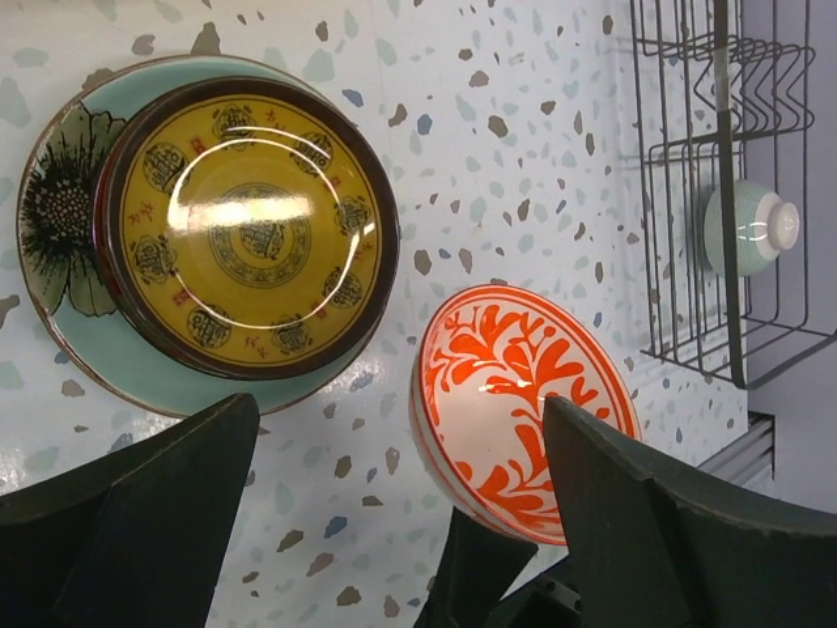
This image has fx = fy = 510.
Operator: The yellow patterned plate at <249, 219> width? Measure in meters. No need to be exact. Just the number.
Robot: 0.15
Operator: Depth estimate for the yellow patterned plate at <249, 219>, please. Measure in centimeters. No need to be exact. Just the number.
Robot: 26
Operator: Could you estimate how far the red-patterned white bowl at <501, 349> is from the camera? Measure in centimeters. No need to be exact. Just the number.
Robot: 25
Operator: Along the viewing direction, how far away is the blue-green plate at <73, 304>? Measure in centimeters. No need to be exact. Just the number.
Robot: 25
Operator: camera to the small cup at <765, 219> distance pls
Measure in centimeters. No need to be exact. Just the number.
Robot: 53
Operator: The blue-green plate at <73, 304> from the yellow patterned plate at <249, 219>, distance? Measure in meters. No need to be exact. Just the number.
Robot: 0.09
